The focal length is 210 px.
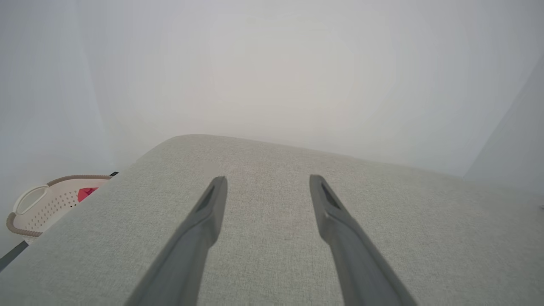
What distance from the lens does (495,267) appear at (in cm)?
26.3

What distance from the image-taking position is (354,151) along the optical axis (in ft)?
2.434

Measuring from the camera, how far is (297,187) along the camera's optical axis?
36.3cm

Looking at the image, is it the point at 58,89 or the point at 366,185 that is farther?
the point at 58,89

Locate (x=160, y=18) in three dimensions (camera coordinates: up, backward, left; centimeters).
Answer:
(42.8, -60.2, 33.3)

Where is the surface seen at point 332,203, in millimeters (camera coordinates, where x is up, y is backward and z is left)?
(-17, -84, -24)

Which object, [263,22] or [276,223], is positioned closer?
[276,223]

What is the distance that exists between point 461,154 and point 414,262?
26.74 inches

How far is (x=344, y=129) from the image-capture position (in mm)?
710

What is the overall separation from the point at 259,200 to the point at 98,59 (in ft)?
2.559

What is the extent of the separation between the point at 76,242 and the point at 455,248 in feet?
1.645

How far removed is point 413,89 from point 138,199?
2.508 ft

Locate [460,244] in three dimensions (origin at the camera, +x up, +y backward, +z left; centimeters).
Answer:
(-12.0, -29.1, -27.4)

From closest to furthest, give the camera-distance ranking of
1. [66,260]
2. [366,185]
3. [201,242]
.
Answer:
[201,242] < [66,260] < [366,185]

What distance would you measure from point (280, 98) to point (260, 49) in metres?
0.155

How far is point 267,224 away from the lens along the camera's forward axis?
28.7 centimetres

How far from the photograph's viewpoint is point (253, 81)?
0.665 m

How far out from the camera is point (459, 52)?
569 mm

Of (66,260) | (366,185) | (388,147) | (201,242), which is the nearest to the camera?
(201,242)

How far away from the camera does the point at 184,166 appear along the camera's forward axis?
1.310 ft

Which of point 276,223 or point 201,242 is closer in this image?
point 201,242

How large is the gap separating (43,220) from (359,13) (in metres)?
1.100

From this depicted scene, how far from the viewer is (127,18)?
1.998 ft
